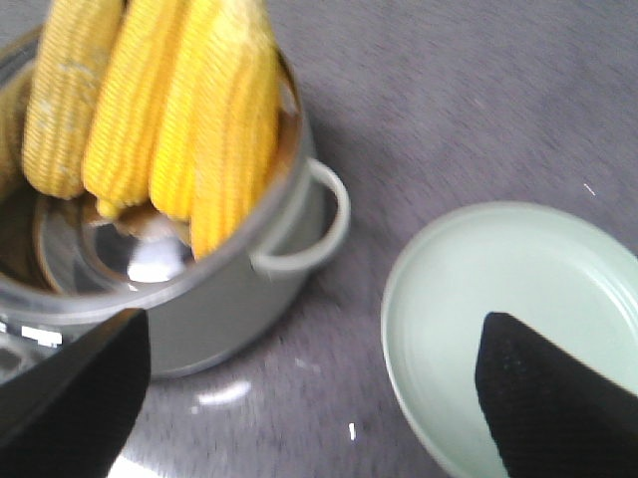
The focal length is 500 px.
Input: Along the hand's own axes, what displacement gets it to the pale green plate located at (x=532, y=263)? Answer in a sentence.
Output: Move 16.2cm right, 9.0cm down and 23.4cm forward.
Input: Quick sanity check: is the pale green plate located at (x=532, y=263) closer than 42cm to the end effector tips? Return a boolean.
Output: True
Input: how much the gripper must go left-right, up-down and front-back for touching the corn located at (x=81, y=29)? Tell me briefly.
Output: About 14.7cm left, 7.3cm up and 23.7cm forward.
